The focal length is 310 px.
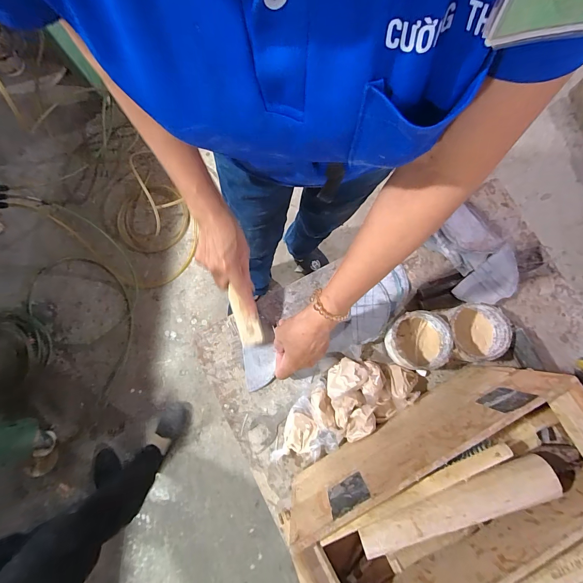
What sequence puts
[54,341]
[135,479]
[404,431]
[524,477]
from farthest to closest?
[54,341] → [135,479] → [404,431] → [524,477]

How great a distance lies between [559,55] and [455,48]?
5.2 centimetres

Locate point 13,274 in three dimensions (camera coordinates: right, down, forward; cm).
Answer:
(-103.7, -6.5, 116.7)

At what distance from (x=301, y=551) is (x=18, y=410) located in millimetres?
1209

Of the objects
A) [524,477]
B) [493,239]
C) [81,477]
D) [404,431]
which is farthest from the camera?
[81,477]

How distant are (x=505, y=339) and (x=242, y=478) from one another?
0.941 meters

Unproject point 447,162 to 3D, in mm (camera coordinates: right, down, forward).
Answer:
(117, -97, 236)

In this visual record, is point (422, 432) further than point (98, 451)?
No

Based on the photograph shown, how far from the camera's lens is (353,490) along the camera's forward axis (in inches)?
12.37

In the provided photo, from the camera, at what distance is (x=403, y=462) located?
314 millimetres

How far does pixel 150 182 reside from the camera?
120.7 cm

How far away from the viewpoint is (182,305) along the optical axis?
1139mm

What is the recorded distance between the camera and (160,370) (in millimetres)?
1099

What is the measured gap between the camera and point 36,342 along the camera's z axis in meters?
1.094

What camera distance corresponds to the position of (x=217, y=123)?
21.7cm

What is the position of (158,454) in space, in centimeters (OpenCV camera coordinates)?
(-41.1, 50.2, 96.6)

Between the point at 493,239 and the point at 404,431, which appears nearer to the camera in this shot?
the point at 404,431

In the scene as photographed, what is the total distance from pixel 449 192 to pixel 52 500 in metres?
1.403

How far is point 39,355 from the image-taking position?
1083mm

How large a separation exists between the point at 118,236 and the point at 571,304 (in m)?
1.318

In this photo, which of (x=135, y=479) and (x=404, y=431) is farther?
(x=135, y=479)

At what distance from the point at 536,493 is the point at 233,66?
0.443m

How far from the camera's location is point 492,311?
0.442 m
